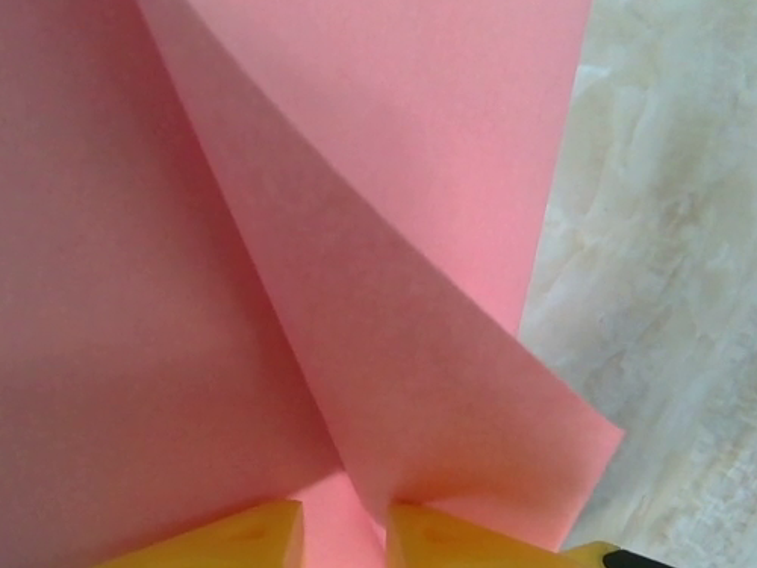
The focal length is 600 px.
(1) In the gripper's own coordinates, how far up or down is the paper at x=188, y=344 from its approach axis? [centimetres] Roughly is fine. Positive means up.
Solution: +4
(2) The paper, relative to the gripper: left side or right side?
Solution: left
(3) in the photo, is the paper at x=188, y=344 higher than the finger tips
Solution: yes
